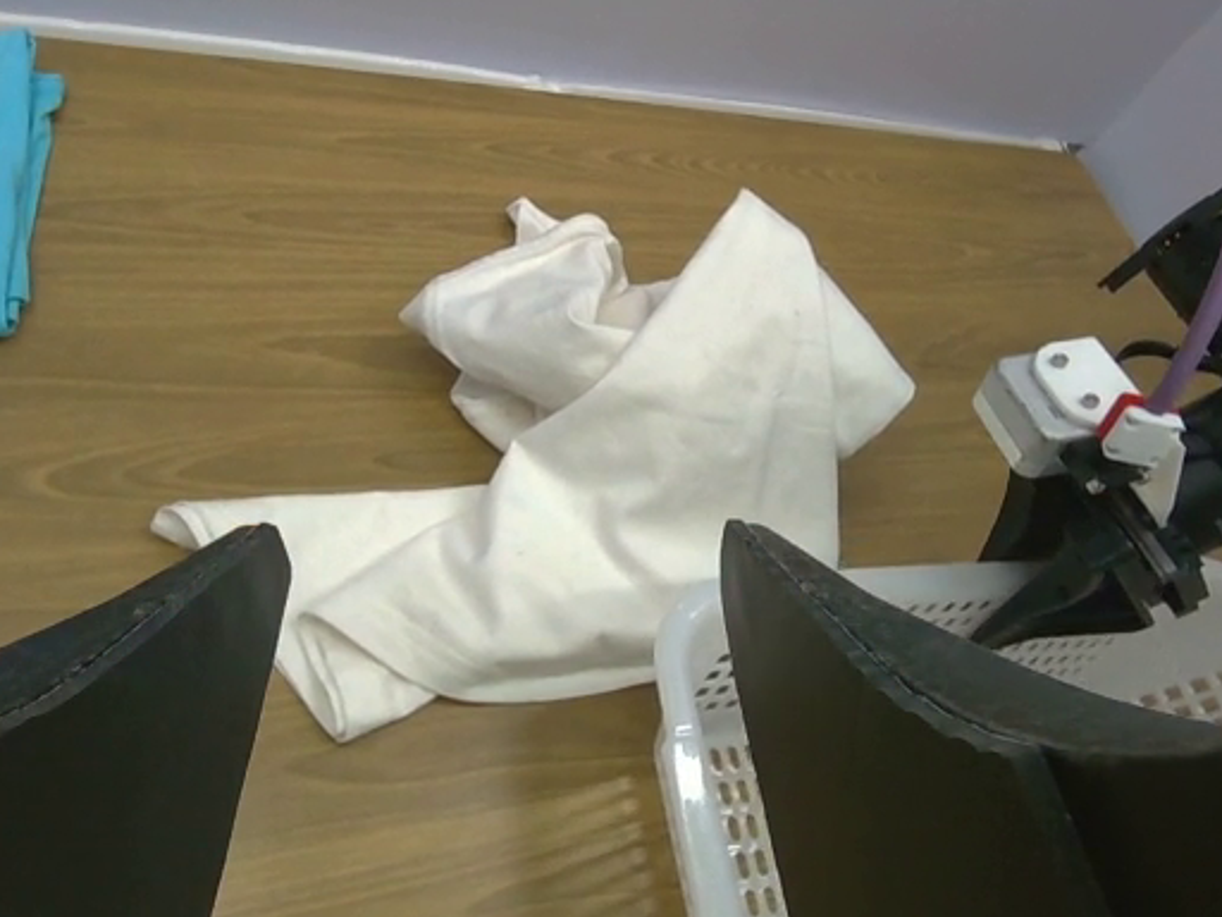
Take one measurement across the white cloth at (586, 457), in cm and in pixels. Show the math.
True span ≈ 31.8 cm
Endpoints: (305, 701), (815, 261)
Span in pixels = √((815 − 305)² + (701 − 261)²) = 674 px
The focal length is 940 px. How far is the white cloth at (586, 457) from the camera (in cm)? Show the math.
Distance = focal length × true span / span in pixels = 940 × 31.8 / 674 = 44.4 cm
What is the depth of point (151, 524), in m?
0.42
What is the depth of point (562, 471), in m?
0.46
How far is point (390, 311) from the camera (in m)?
0.53
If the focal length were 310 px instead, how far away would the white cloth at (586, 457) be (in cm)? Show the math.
Distance = focal length × true span / span in pixels = 310 × 31.8 / 674 = 14.6 cm
